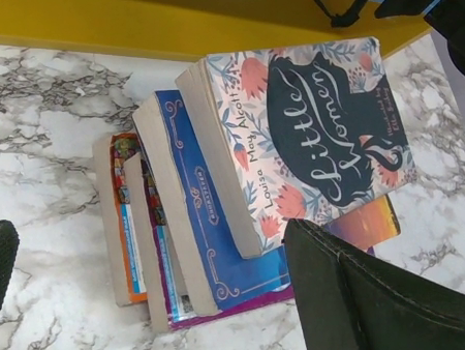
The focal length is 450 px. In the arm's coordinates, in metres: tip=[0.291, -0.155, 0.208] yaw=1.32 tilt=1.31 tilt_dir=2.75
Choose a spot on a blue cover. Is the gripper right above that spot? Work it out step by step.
Blue cover: pixel (242, 279)
Going straight down, the gripper lands at: (22, 298)
Gap right in the picture ≈ 0.116 m
Gap up in the picture ≈ 0.009 m
Picture right, in the arm's axes = (cos(yaw), sin(yaw)) = (cos(1.32), sin(1.32)) = (0.248, 0.969)
Picture up, in the arm's axes = (-sin(yaw), cos(yaw)) = (-0.969, 0.248)
Move = gap right × picture right + gap up × picture up = 0.116 × (0.248, 0.969) + 0.009 × (-0.969, 0.248) = (0.020, 0.115) m
Goal = tip + move = (0.291, -0.155) + (0.020, 0.115) = (0.311, -0.040) m
Distance to move = √(0.020² + 0.115²) = 0.117 m
Lined up (within 0.02 m)? 0.117 ≥ 0.02, so no
